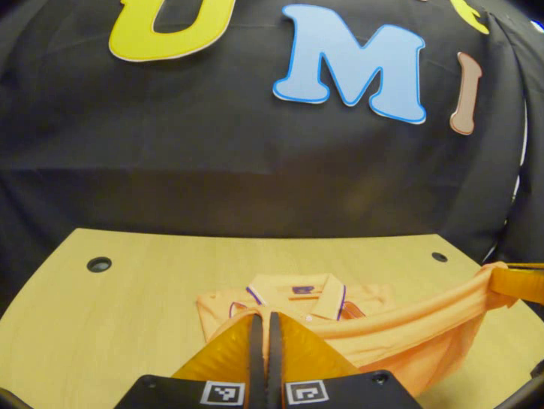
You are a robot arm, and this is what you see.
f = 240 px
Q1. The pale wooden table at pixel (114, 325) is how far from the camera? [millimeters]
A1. 261

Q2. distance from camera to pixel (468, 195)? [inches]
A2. 24.4

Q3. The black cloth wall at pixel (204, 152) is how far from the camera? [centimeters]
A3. 48.0

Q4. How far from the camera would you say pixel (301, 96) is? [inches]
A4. 18.2

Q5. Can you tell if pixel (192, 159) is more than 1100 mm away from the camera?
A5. no

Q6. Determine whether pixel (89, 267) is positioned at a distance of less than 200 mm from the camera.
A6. no

